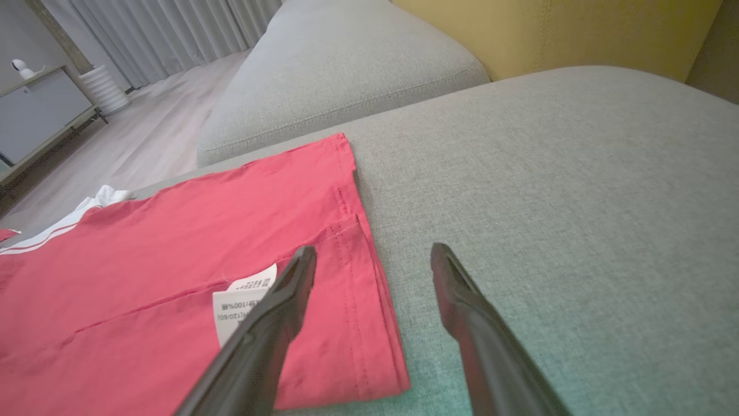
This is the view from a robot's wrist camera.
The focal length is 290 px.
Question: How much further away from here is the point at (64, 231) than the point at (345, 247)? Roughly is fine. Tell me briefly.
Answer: About 14 cm.

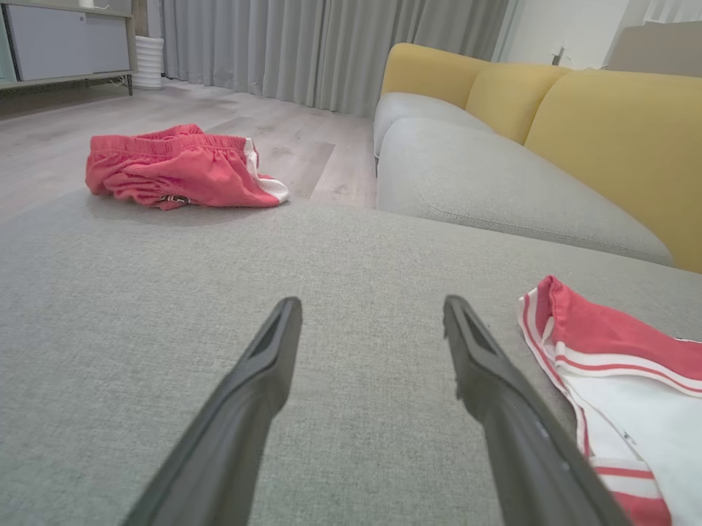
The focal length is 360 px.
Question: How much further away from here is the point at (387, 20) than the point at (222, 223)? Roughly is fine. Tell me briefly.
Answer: About 288 cm.

